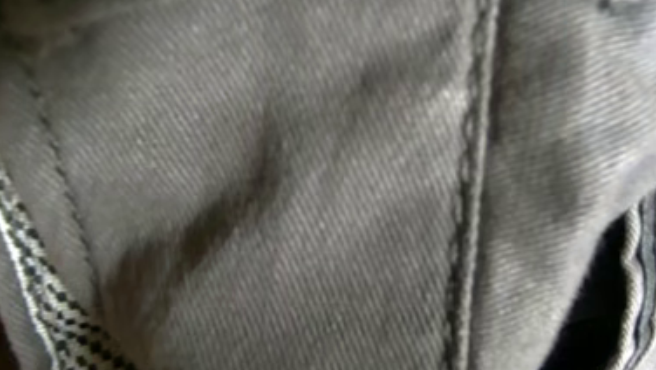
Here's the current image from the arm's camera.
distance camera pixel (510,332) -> Looks like 2 in.
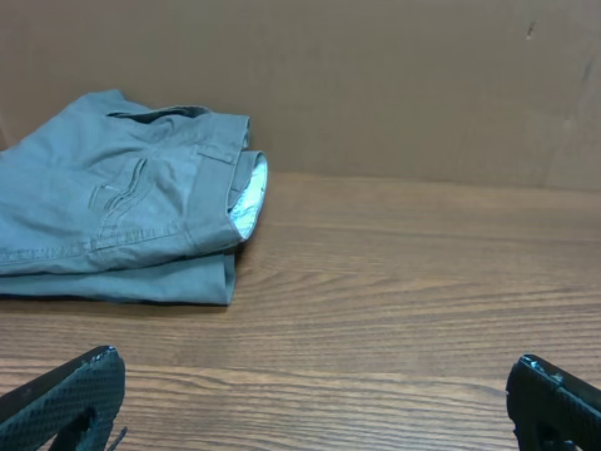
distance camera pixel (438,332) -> Looks like 13 in.
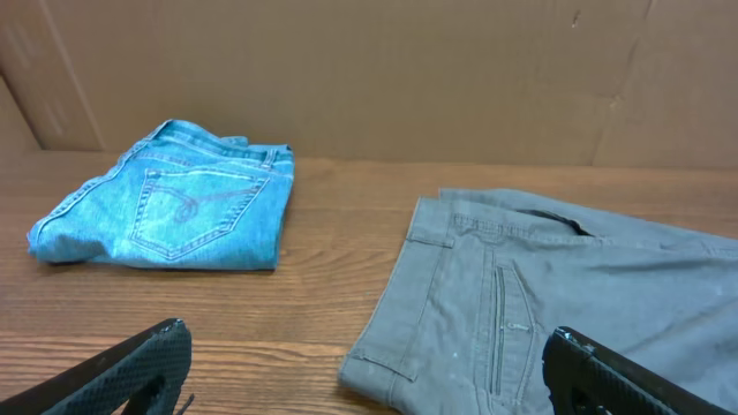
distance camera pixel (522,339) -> Looks like 12 in.
